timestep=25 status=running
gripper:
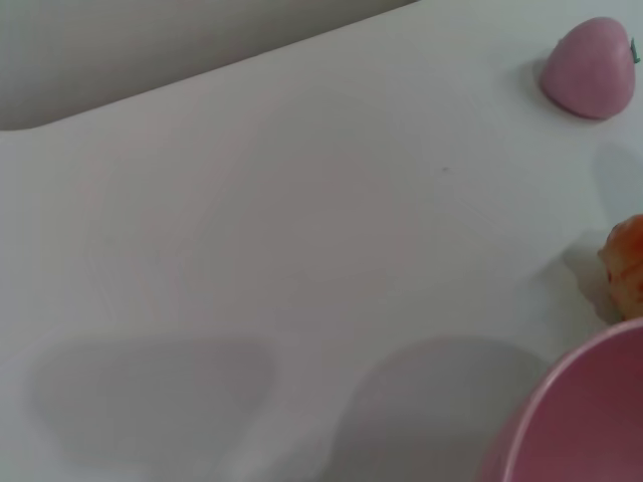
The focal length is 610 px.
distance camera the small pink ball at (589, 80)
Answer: ~40.3 cm
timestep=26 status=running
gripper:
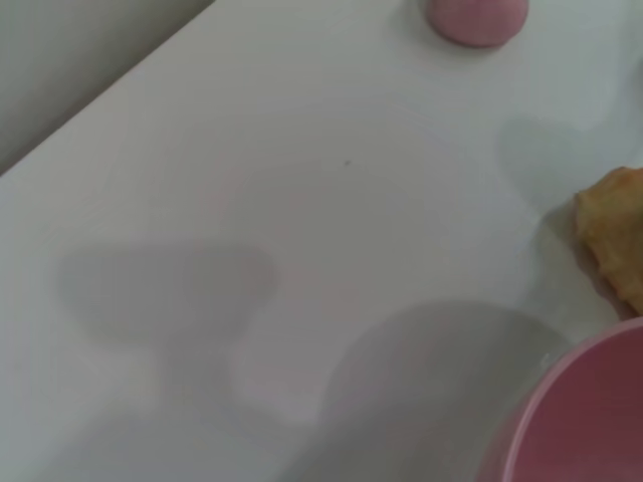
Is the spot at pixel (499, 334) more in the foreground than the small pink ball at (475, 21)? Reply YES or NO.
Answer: YES
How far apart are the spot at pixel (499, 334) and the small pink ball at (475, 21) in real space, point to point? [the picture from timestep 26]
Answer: ~18.6 cm
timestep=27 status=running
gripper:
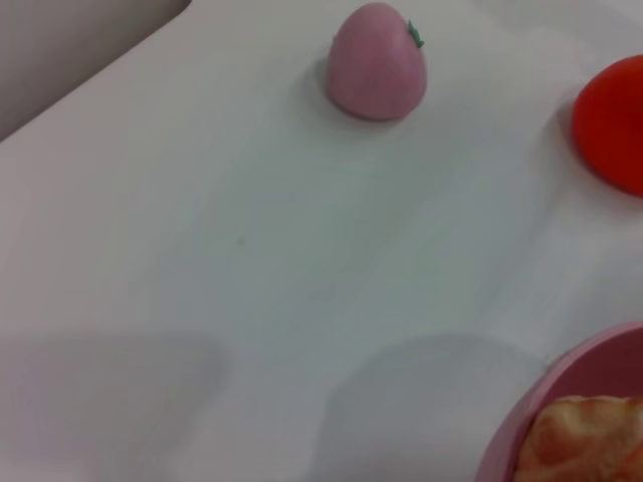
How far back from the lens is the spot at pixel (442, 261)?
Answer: ~33.0 cm
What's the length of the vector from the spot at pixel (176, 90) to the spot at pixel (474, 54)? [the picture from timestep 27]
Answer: ~20.0 cm
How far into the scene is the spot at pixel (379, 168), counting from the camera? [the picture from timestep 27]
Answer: ~35.6 cm
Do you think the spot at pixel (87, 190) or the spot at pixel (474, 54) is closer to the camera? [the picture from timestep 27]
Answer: the spot at pixel (87, 190)
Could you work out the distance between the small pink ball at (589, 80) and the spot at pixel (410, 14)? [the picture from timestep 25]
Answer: ~13.8 cm
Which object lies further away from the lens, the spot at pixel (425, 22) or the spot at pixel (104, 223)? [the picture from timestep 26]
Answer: the spot at pixel (425, 22)
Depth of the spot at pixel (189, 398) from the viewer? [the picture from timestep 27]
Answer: ~27.5 cm
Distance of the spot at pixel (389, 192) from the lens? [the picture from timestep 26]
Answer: ~34.5 cm
